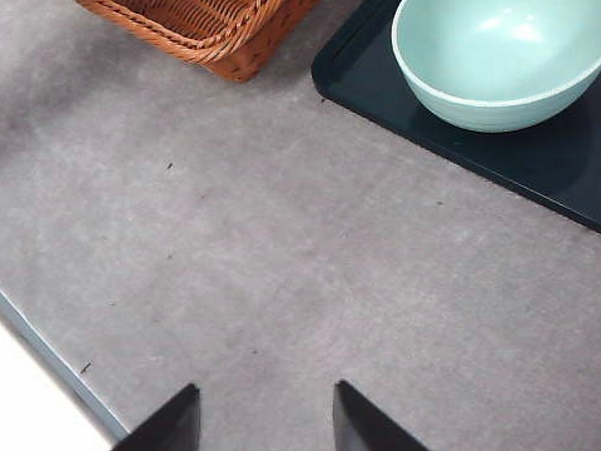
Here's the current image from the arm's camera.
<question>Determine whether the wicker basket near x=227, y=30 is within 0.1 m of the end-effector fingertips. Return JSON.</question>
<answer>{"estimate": false}</answer>
